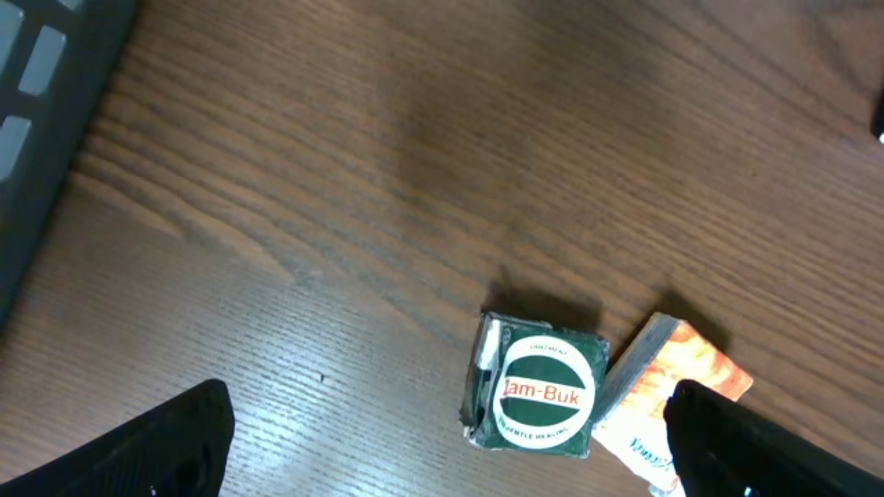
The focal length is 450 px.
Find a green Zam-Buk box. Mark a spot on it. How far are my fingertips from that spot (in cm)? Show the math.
Where the fingertips would meet: at (440, 408), depth: about 9.5 cm
Green Zam-Buk box: at (535, 374), depth: about 21.4 cm
Forward = object depth - fingertip depth = 21.4 - 9.5 = 11.9 cm
Right of the fingertips: about 4.4 cm
Down from the fingertips: about 2.6 cm
Distance = sqrt(forward^2 + right^2 + down^2) = sqrt(11.9^2 + 4.4^2 + 2.6^2) = 13.0 cm
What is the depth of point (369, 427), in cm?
23.8
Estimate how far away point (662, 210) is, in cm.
24.6
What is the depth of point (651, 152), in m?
0.244
